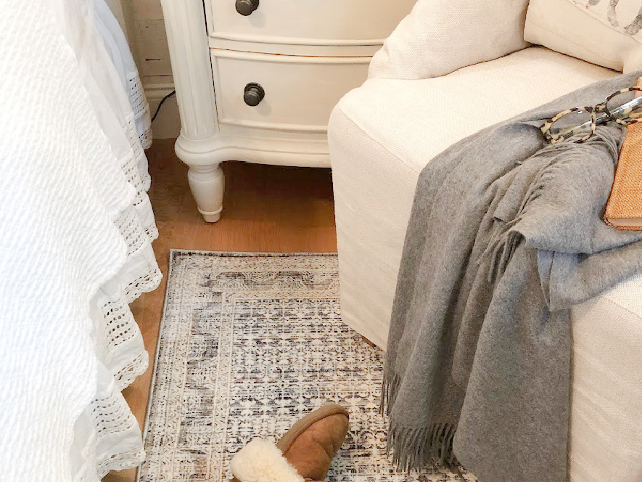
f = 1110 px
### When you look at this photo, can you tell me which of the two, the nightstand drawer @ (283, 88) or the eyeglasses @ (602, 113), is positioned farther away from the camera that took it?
the nightstand drawer

